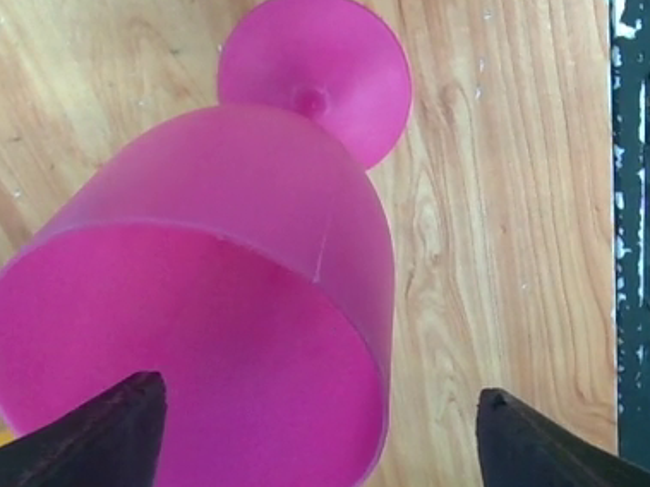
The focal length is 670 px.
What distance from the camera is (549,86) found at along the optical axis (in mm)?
251

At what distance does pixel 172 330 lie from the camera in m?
0.180

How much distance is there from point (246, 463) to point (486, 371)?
0.198 metres

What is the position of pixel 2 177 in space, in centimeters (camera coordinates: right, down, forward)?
(-14.6, -3.0, 30.5)

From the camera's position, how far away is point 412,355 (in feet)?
1.083

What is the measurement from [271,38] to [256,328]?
0.118 meters

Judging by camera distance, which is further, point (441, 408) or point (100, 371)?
point (441, 408)

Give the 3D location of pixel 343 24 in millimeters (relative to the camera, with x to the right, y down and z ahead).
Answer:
(7, -78, 247)

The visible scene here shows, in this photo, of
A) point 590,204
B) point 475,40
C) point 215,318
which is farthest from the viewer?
point 590,204

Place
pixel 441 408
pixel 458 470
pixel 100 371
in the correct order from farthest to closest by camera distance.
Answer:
pixel 458 470
pixel 441 408
pixel 100 371

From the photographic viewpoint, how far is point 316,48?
0.830ft

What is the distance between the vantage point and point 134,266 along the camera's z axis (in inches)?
6.87

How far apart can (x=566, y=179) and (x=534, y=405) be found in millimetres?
128

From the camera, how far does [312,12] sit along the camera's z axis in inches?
9.72

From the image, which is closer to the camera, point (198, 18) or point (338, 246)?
point (338, 246)

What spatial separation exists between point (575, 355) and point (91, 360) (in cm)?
23.8

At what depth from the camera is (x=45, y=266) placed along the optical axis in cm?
13.7

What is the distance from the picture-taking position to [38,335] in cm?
14.3

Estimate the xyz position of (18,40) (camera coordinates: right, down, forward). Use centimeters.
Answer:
(-12.1, -8.0, 26.9)

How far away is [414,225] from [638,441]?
0.574ft

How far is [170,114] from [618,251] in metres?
0.195

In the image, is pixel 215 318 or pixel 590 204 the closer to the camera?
pixel 215 318

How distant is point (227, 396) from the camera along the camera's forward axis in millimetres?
174
